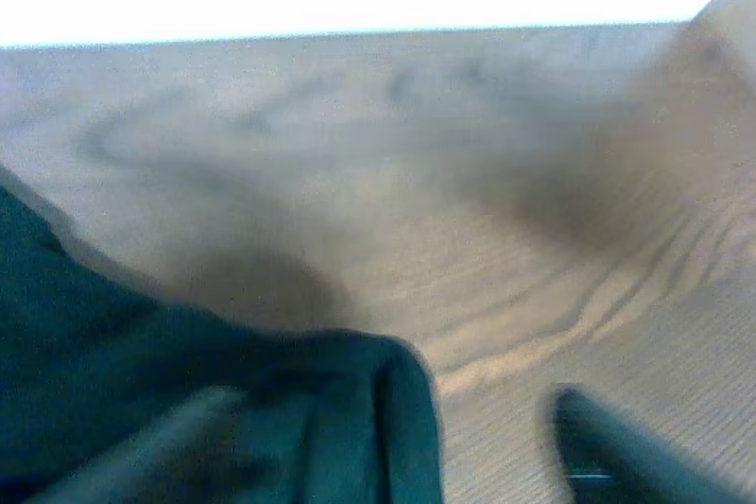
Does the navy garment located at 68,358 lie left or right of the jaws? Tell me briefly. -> Left, as far as I can tell.
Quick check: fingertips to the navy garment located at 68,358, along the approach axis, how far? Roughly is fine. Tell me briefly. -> 5 inches or so.
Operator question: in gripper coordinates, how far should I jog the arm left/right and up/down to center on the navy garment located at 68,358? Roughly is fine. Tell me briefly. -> Shift 7 inches to the left and 4 inches down.
